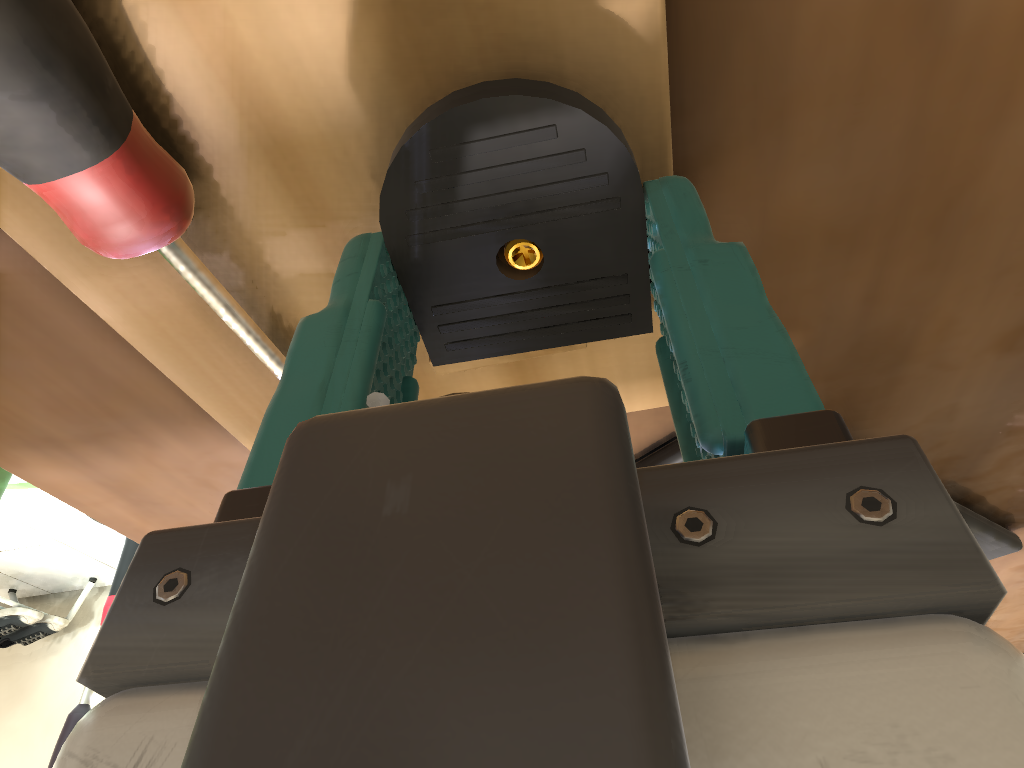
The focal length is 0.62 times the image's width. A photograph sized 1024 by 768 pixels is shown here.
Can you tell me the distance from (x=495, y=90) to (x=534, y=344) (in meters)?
0.063

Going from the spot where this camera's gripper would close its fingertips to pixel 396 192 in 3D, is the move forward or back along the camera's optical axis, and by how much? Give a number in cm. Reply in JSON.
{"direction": "back", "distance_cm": 1.9}

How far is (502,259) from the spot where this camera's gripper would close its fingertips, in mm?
5

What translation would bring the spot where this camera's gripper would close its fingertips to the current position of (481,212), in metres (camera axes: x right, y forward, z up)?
(-0.009, -0.016, 0.006)

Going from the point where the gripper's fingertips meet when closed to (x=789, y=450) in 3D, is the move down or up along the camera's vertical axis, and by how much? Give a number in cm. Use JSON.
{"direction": "down", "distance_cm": 3.8}

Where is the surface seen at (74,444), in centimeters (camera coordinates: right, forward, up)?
(-17.8, 26.2, -2.5)

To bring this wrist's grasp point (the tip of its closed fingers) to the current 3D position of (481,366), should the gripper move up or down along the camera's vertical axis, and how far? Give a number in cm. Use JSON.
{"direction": "down", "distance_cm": 2.5}

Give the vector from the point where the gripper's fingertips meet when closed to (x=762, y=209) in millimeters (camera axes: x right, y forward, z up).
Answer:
(68, 25, 18)

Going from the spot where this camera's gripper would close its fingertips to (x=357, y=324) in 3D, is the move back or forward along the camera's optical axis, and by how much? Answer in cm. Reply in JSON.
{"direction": "back", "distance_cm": 3.1}

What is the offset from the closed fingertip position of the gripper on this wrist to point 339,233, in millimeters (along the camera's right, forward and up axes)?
(-48, 15, 9)

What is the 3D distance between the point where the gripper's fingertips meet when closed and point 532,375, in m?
0.073

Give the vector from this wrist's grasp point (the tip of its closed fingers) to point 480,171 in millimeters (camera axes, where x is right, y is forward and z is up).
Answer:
(-9, -23, 13)

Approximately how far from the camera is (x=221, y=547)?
79mm

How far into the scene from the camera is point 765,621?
6.1cm

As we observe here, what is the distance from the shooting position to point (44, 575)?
7.923ft

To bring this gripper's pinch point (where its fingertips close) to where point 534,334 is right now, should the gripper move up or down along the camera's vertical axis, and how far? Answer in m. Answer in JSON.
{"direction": "down", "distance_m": 0.018}

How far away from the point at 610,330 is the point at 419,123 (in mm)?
67

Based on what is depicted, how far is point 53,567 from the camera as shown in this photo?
2.358 metres

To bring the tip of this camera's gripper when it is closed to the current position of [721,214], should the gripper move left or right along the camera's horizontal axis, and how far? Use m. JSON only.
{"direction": "right", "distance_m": 0.057}

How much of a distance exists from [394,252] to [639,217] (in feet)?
0.182
